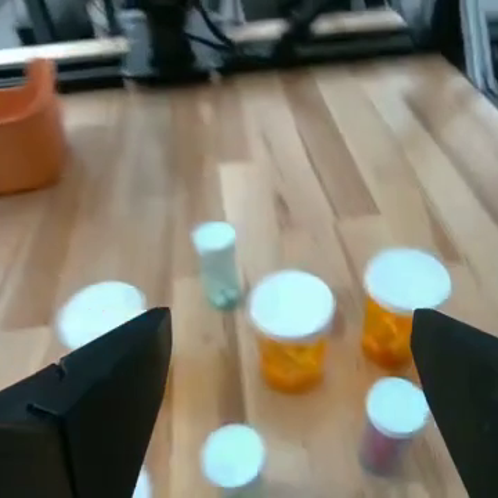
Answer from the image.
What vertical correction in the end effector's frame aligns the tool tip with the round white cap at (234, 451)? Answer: Down by 8.6 centimeters.
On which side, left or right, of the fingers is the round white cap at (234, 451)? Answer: Left.
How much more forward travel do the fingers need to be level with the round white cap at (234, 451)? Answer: 5.0 centimeters.
